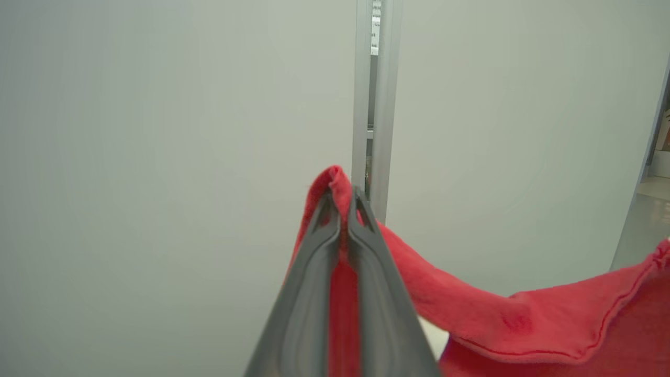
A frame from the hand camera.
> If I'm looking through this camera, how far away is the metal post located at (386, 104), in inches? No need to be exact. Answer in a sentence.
Seen from the camera, the metal post located at (386, 104) lies at a depth of 20in.
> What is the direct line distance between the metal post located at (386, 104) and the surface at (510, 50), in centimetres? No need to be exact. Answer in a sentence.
The segment joining the metal post located at (386, 104) and the surface at (510, 50) has a length of 31cm.
